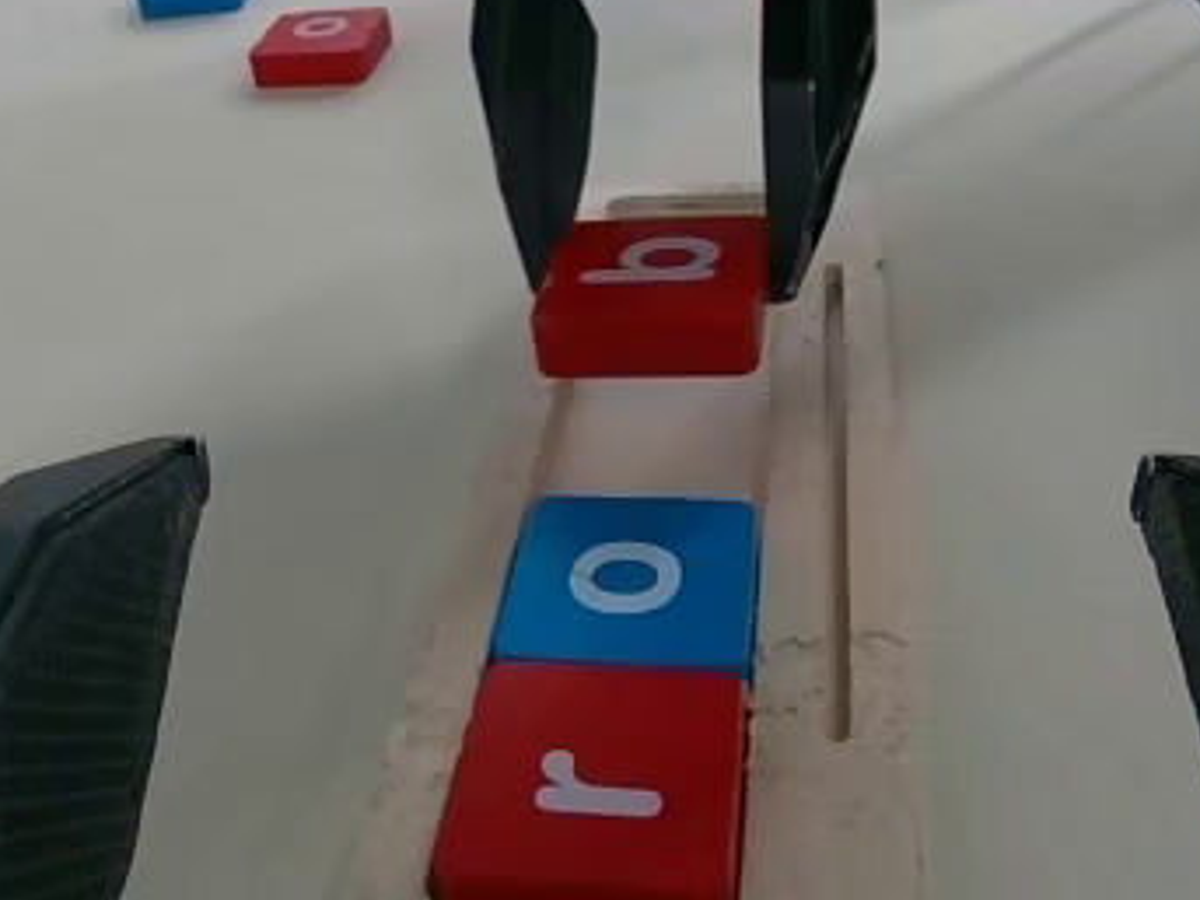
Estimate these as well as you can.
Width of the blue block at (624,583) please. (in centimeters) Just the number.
2.9
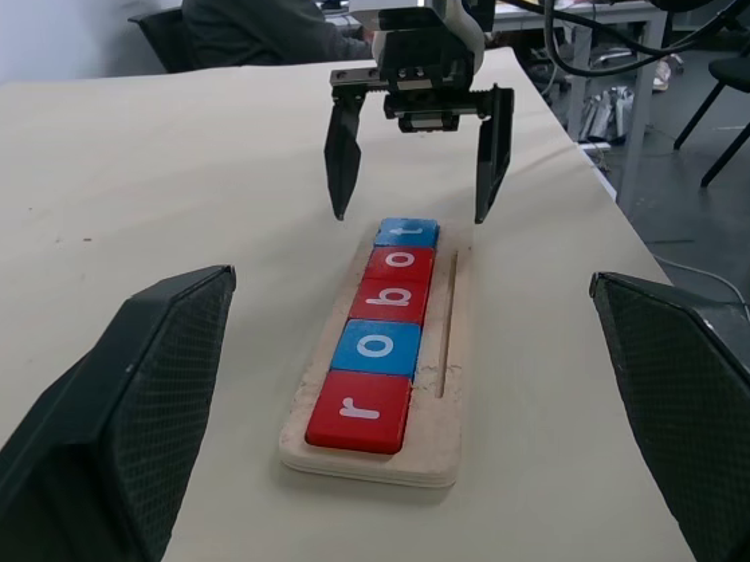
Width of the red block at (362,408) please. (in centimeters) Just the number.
2.9
